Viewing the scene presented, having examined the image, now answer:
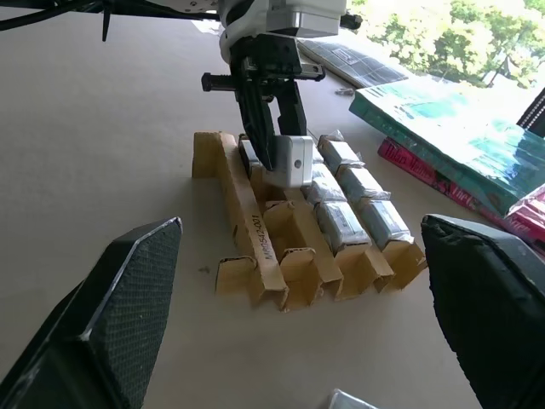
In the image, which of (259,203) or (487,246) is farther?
(259,203)

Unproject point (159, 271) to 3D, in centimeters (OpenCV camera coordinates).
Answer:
(-2.7, 1.7, 8.4)

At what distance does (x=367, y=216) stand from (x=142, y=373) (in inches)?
9.79

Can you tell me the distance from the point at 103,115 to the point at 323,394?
0.354 metres

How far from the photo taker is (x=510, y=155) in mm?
402

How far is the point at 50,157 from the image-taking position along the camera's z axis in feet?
1.028

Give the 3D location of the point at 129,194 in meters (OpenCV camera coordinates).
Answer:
(-0.125, -0.009, 0.302)

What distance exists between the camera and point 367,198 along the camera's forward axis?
11.75 inches

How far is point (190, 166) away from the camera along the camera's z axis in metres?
0.346

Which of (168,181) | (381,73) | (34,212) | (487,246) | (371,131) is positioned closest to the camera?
(487,246)

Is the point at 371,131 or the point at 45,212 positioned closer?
the point at 45,212

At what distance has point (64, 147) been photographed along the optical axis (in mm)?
326

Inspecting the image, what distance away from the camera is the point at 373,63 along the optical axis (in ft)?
2.181

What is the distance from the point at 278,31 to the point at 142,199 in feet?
0.595

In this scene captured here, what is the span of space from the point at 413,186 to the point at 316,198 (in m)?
0.186

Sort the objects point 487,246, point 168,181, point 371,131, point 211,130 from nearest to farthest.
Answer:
point 487,246
point 168,181
point 211,130
point 371,131

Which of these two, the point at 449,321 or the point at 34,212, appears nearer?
the point at 449,321

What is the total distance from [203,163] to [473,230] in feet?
0.897

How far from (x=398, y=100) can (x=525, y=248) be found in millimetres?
433

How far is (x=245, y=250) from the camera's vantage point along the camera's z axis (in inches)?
10.39

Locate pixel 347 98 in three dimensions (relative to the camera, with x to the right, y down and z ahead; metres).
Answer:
(0.130, -0.175, 0.550)

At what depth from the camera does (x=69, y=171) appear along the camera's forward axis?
306 millimetres

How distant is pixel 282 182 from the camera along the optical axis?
26.9 cm
